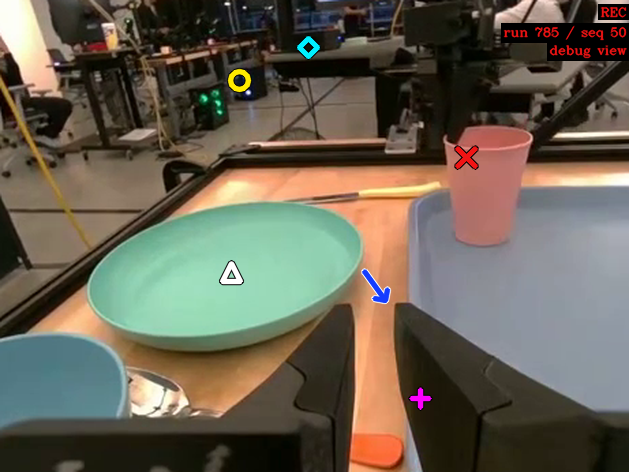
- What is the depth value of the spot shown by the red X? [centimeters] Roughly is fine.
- 45 cm
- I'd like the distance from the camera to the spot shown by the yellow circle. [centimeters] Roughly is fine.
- 450 cm
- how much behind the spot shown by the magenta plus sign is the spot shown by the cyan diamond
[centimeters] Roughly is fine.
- 126 cm
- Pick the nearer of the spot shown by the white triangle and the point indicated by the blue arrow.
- the point indicated by the blue arrow
